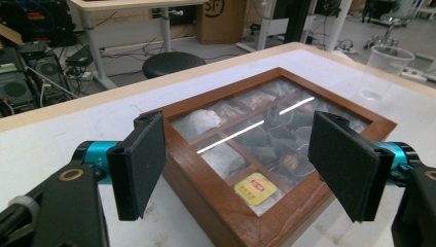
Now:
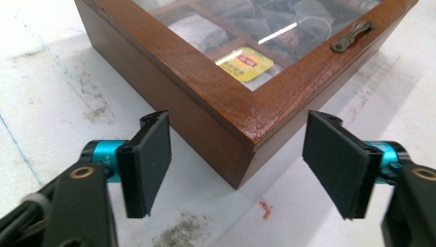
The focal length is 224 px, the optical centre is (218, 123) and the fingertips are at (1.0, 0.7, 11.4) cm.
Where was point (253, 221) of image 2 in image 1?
out of view
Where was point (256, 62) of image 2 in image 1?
[264, 187]
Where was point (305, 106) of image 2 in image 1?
[299, 226]
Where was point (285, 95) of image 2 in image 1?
[284, 217]
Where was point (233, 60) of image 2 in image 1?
[248, 184]
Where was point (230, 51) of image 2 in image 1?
[246, 177]
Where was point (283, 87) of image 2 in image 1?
[283, 211]
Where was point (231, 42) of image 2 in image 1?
[247, 168]
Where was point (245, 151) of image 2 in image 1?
out of view
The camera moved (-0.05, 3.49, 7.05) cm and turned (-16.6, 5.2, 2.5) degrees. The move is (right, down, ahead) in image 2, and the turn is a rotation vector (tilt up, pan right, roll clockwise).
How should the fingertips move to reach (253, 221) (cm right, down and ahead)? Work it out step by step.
Same point in image 1: out of view, so can't triangulate
Estimated depth ≈ 13.6 cm
Right of the camera = (x - centre x) * depth / focal length = (253 - 218) * 13.6 / 224 = 2.1 cm
Down from the camera = (y - centre y) * depth / focal length = (221 - 123) * 13.6 / 224 = 6.0 cm
From the fingertips = (right, down, depth) - fingertips = (2.1, 6.0, 13.6) - (1.0, 0.7, 11.4) = (1.1, 5.3, 2.2) cm
Is that point where the fingertips would close? no
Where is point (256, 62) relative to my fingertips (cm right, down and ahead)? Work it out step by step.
Same point in image 1: (264, 187)
Lens distortion: small
Without the rotation = (264, 187) rotated by (16.6, -5.2, -2.5) degrees = (243, 118)
Parallax in y = 118 - 62 = 56 px
Pixels from centre = 118 - 123 = -5 px
Depth = (focal length * move down - pixels from centre * move ahead) / parallax = (224 * 3.49 - (-5) * 7.05) / 56 = (781.76 - (-35.25)) / 56 = 817.01 / 56 = 14.6 cm
Right of the camera = (x - centre x) * depth / focal length = (256 - 218) * 14.6 / 224 = 2.5 cm
Down from the camera = (y - centre y) * depth / focal length = (62 - 123) * 14.6 / 224 = -4.0 cm
From the fingertips = (right, down, depth) - fingertips = (2.5, -4.0, 14.6) - (1.0, 0.7, 11.4) = (1.5, -4.7, 3.2) cm
Is that point where the fingertips would close? no
